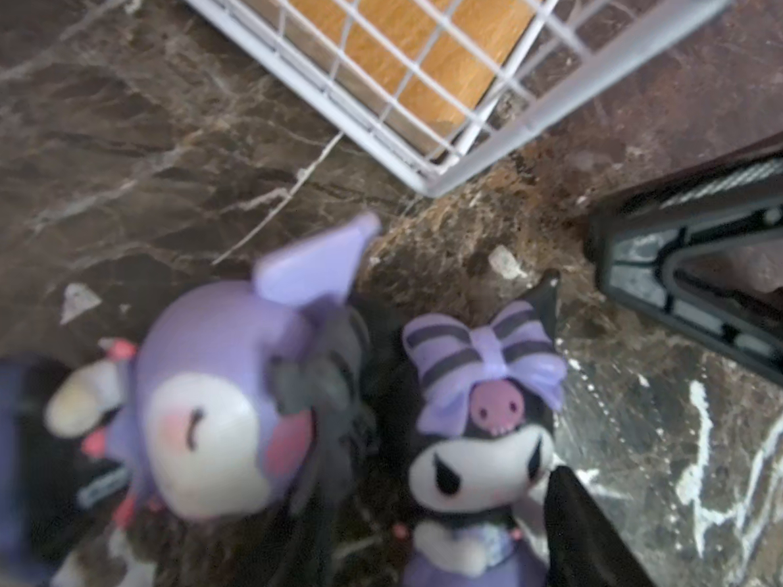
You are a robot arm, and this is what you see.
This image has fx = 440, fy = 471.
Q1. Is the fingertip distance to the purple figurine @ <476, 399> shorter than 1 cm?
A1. no

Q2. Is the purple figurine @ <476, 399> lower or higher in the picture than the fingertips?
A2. higher

